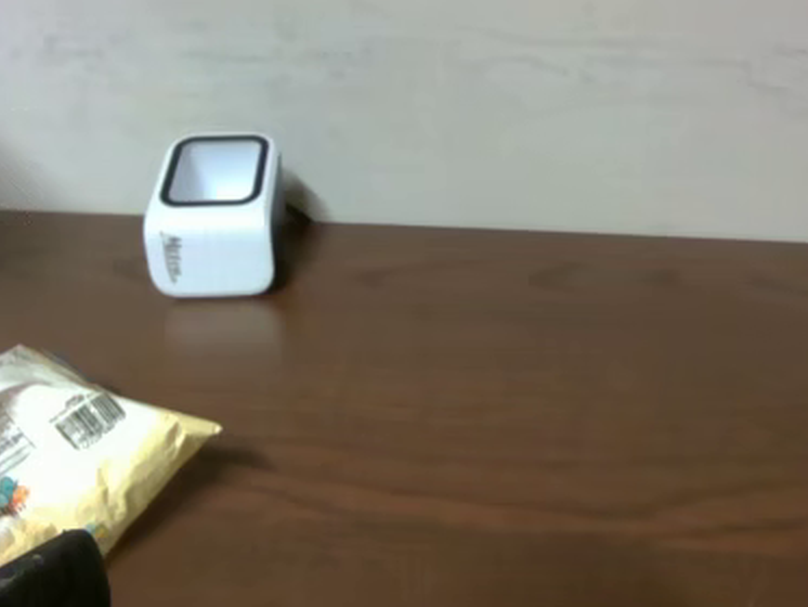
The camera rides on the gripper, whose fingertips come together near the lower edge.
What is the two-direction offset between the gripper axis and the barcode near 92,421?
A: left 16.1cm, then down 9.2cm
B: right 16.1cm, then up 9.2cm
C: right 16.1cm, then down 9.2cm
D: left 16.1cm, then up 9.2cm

A: left 16.1cm, then down 9.2cm

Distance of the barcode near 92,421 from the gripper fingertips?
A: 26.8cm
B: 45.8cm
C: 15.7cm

A: 26.8cm

